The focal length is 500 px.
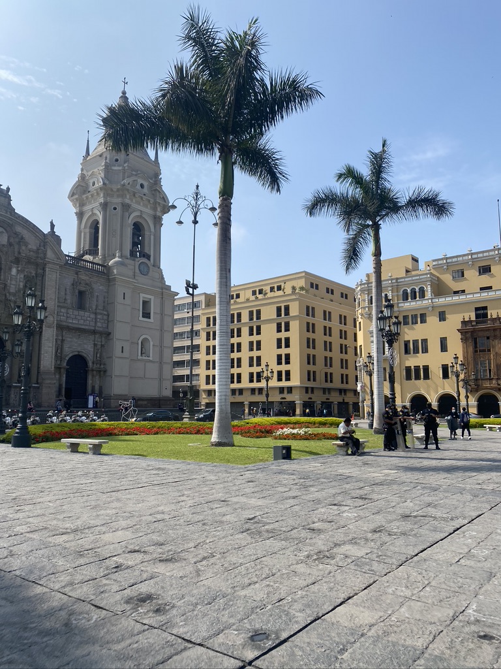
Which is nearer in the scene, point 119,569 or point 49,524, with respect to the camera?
point 119,569

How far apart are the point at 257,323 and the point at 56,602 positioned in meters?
71.8

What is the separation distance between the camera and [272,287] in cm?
7919

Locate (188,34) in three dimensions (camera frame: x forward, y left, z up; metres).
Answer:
(18.17, 2.22, 10.79)

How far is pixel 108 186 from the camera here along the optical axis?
53.8m

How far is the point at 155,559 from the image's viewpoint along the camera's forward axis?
512 cm

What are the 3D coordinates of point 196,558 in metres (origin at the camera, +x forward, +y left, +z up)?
(5.13, 0.55, -2.28)

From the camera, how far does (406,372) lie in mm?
59281

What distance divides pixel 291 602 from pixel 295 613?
0.63 ft

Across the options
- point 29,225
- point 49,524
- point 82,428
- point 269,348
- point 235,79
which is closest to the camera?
point 49,524

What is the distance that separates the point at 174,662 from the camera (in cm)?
312

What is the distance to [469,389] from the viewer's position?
175 feet

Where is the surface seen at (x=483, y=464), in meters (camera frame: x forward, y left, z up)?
(13.79, -6.38, -3.54)

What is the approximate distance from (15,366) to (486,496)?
41.9 m

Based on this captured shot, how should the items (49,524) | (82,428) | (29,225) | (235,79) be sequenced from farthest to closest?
(29,225) > (82,428) > (235,79) > (49,524)

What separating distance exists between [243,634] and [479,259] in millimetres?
61746

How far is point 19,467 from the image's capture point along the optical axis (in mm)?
12867

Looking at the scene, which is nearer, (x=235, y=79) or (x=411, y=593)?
(x=411, y=593)

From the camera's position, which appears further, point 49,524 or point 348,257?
point 348,257

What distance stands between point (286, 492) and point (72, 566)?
4711 mm

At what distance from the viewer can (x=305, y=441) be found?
21.1 m

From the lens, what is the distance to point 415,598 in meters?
4.12

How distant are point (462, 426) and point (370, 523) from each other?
2159 cm
